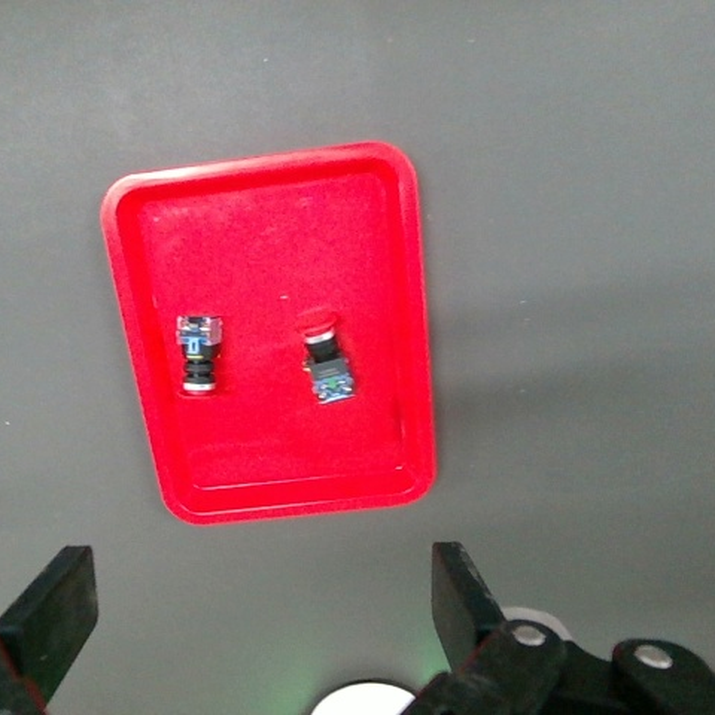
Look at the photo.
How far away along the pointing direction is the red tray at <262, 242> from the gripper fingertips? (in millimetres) 365 mm.
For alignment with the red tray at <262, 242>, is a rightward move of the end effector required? No.
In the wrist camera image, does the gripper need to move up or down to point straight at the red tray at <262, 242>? Up.
